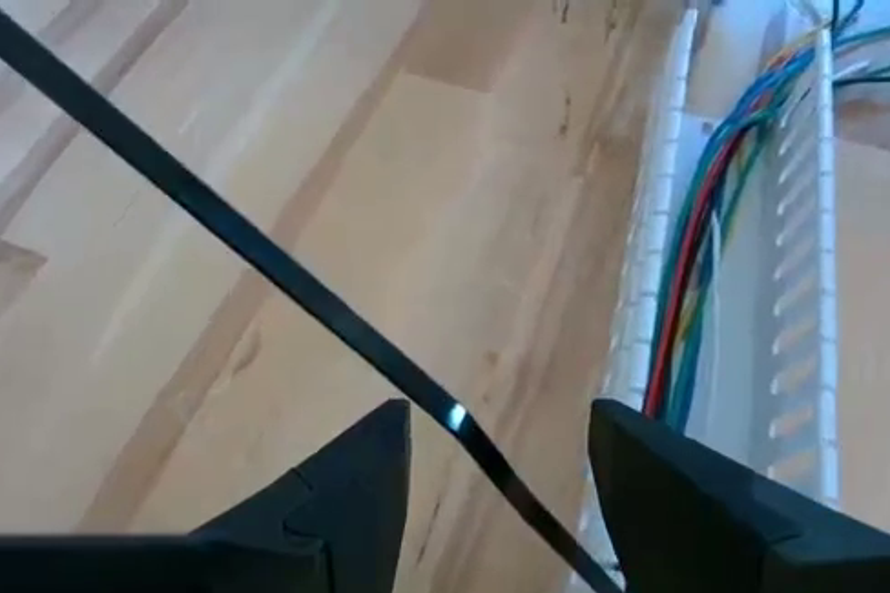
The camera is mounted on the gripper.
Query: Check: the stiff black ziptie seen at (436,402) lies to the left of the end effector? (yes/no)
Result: Yes.
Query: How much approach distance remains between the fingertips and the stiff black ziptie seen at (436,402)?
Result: 8.1 centimetres.
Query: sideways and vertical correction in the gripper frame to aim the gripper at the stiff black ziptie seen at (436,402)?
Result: Left by 1.1 centimetres, then down by 3.3 centimetres.
